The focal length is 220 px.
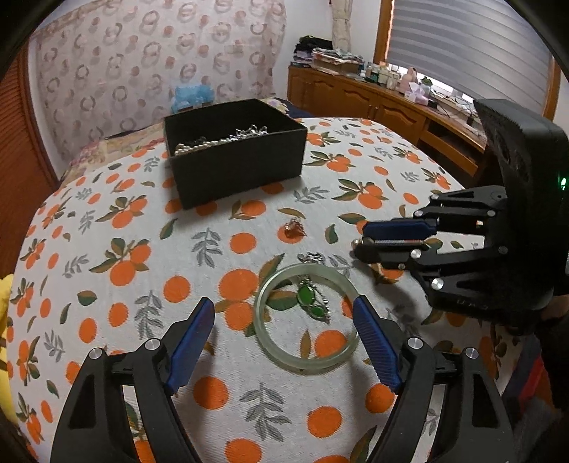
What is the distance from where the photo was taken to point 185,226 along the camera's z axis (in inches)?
6.91

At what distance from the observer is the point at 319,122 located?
34.2 cm

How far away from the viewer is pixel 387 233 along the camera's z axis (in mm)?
157

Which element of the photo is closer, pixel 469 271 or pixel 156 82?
pixel 469 271

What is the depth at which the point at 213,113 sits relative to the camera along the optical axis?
0.771ft

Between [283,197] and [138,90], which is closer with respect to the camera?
[283,197]

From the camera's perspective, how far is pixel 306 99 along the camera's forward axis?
1769mm

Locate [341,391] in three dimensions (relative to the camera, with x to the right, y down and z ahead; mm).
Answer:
(34, 89, 105)

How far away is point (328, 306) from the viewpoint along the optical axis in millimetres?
141

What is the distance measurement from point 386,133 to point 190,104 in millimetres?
1750

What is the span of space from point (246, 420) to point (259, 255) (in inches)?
4.53

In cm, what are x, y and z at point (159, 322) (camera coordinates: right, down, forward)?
(-8.3, 5.3, 12.2)

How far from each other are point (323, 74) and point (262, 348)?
6.539 ft

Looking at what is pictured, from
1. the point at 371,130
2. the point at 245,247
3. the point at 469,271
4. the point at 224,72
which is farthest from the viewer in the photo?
the point at 224,72

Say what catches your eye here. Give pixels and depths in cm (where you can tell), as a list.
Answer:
- pale jade bangle (306, 363)
- small reddish ring (294, 228)
- green pendant (309, 299): 14.3 cm
- black open box (238, 178): 19.2 cm

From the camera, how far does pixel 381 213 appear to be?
20.5 cm

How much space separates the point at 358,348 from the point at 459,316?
105 mm

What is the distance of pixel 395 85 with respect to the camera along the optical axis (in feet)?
3.922
